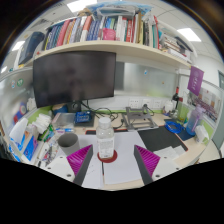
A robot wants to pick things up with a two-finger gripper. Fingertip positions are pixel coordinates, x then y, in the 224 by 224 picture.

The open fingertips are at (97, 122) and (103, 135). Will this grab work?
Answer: Yes

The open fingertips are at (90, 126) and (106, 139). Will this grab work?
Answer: No

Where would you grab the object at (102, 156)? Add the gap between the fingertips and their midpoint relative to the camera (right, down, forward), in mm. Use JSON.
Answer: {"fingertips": [[94, 132], [116, 124]], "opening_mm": 83, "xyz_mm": [-21, 55, 280]}

